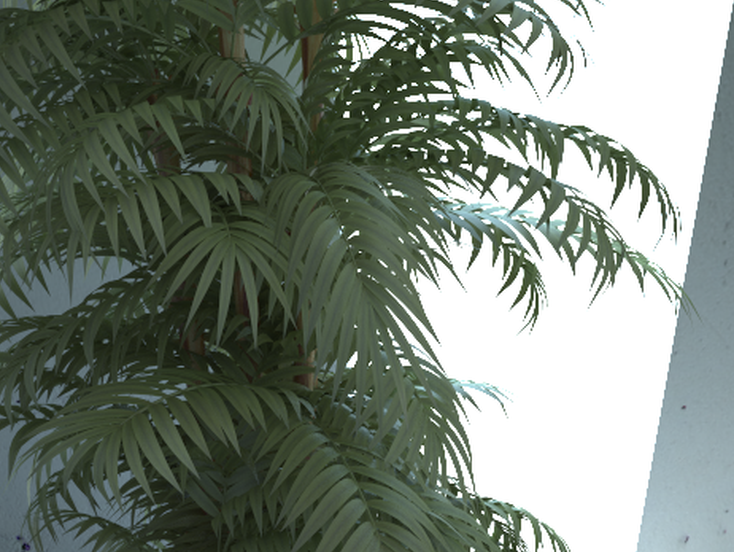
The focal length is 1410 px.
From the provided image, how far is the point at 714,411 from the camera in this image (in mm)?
3023

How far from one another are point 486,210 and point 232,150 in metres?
0.34

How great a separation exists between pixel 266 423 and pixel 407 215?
0.85 feet

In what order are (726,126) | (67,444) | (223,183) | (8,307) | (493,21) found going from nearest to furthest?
(67,444), (223,183), (493,21), (8,307), (726,126)

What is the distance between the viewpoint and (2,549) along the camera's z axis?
10.9 feet

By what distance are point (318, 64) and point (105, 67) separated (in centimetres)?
25

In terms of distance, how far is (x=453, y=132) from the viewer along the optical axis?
161 cm

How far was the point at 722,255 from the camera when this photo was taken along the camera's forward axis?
8.99 ft

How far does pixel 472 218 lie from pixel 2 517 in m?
1.96

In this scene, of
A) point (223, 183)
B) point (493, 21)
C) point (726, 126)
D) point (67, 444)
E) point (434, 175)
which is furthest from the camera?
point (726, 126)

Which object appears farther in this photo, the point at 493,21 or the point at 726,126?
the point at 726,126

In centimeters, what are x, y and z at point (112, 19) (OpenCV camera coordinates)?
(-28, -28, 155)

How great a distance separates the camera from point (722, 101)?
2.51 metres

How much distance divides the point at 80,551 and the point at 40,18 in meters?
2.08

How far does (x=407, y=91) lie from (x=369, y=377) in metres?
0.34

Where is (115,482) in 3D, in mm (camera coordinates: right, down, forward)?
(-224, 184, 1237)

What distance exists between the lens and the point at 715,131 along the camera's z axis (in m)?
2.56

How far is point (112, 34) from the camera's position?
5.27 feet

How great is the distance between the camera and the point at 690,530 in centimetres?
329

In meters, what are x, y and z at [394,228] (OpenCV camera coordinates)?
(0.02, -0.04, 1.27)

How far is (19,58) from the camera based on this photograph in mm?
1394

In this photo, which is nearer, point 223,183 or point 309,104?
point 223,183

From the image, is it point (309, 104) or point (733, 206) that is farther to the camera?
point (733, 206)
